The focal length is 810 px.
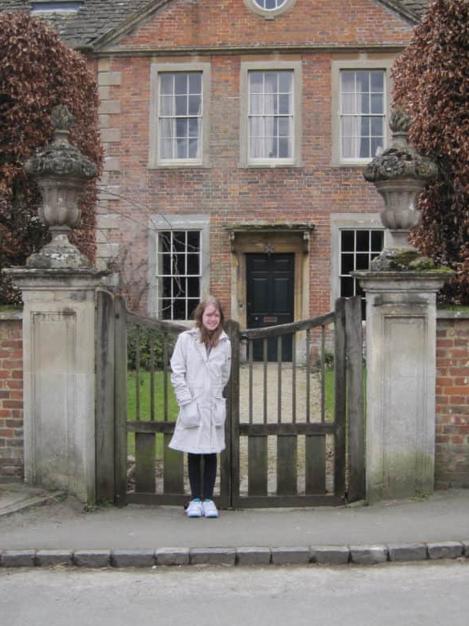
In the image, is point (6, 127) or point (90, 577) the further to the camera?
point (6, 127)

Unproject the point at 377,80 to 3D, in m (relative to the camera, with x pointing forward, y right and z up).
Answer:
(16.73, 2.98, 4.84)

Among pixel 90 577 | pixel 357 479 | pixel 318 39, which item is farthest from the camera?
pixel 318 39

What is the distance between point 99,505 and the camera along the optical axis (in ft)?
22.1

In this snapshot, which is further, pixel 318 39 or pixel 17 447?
pixel 318 39

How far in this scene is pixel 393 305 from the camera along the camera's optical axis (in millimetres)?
6543

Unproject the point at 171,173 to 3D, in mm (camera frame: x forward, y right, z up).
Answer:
(16947, -1323, 2933)

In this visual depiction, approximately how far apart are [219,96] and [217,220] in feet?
8.62

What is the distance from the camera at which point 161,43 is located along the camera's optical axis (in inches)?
663

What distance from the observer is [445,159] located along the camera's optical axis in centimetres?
709

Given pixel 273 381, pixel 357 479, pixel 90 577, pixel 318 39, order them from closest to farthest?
pixel 90 577, pixel 357 479, pixel 273 381, pixel 318 39

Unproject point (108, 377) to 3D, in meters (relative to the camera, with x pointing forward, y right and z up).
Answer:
(6.73, -1.04, -0.53)

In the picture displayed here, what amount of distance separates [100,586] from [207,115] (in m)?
13.2

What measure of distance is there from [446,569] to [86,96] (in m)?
6.32

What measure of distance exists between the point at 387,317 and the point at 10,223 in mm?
3484

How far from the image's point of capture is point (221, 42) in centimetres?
1677

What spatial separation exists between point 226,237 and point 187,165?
1718mm

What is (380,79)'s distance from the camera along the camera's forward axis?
1673cm

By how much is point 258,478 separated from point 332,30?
487 inches

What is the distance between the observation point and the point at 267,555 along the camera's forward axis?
17.9ft

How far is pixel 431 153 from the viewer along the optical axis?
23.4ft

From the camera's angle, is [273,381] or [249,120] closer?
[273,381]

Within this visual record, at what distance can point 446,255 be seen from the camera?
7.31m
